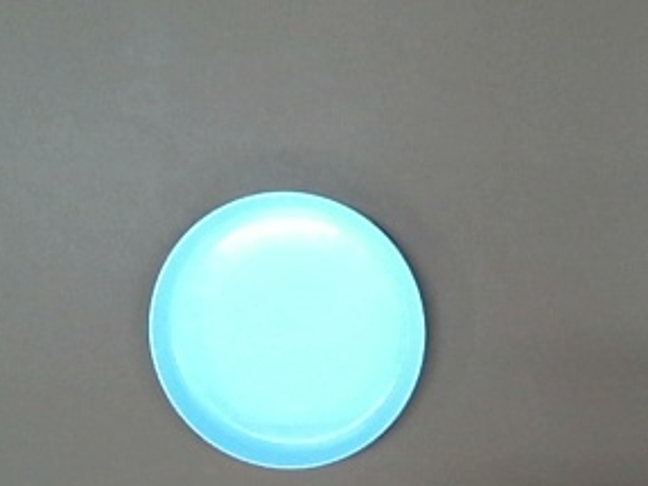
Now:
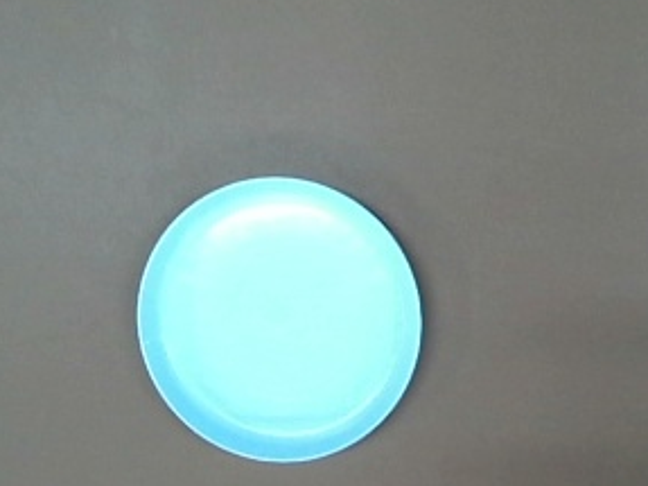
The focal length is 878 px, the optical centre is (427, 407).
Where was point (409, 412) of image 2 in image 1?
[413, 421]
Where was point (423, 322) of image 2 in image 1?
[427, 333]
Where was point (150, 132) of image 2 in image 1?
[163, 147]
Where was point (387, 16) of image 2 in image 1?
[393, 37]
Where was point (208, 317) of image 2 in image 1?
[218, 327]
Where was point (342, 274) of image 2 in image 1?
[348, 286]
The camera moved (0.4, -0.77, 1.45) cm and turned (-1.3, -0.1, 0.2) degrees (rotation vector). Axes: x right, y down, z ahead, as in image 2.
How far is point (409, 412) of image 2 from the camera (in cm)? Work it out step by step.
In image 1: (413, 421)
Lens distortion: small
With the camera's turn undone = (413, 421) rotated by (1.3, 0.1, -0.2) degrees = (415, 401)
Disparity in y = 401 - 412 = -11 px
Pixels from centre = 401 - 407 = -6 px
Depth = (focal length * move down - pixels from centre * move ahead) / disparity = (878 * (-0.77) - (-6) * 1.45) / (-11) = (-676.06 - (-8.7)) / (-11) = -667.36 / (-11) = 60.7 cm
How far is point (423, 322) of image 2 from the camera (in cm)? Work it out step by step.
In image 1: (427, 333)
Lens distortion: small
With the camera's turn undone = (427, 333) rotated by (1.3, 0.1, -0.2) degrees = (428, 313)
Disparity in y = 313 - 322 = -9 px, too small to triangulate
Depth by eye ≈ 58.9 cm
